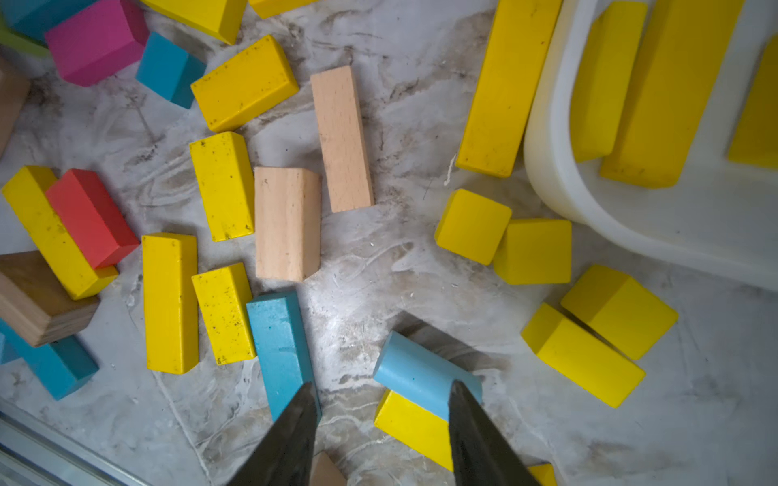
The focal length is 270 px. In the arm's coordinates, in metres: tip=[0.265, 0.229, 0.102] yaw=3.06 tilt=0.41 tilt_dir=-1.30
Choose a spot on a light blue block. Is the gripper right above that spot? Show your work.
Light blue block: at (417, 366)
Spot straight below the gripper: (403, 314)
Gap right in the image: about 0.011 m
Gap up in the image: about -0.020 m
Image right, in the arm's axes = (cos(yaw), sin(yaw)) = (cos(3.06), sin(3.06)) = (-0.997, 0.082)
Image up, in the arm's axes = (-sin(yaw), cos(yaw)) = (-0.082, -0.997)
Move = gap right * image right + gap up * image up = 0.011 * (-0.997, 0.082) + (-0.020) * (-0.082, -0.997) = (-0.009, 0.021) m
Target = tip + move = (0.265, 0.229) + (-0.009, 0.021) = (0.256, 0.250) m
Length of the move = sqrt((-0.009)^2 + 0.021^2) = 0.023 m
Lined up (within 0.02 m)? 0.023 >= 0.02, so no
